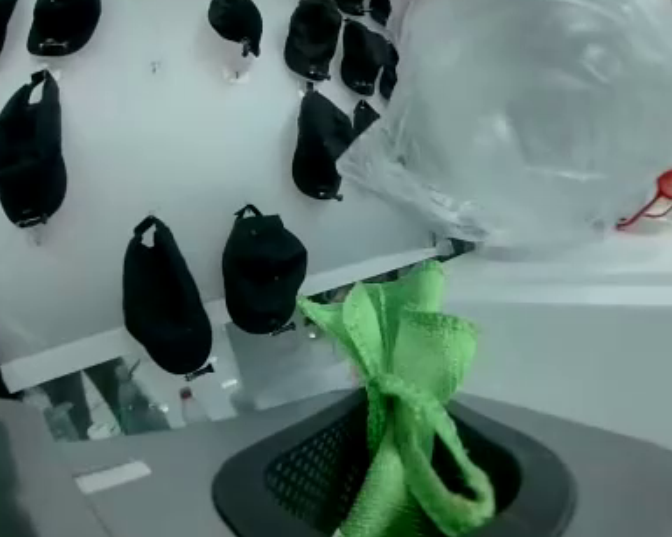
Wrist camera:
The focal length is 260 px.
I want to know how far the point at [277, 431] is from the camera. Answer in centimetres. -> 7.2 centimetres.
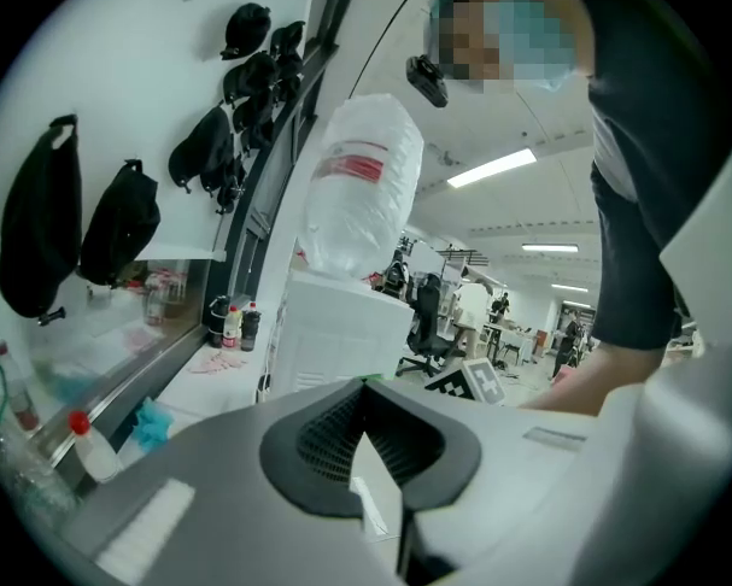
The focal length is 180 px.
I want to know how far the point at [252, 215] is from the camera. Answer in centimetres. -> 97.5 centimetres.
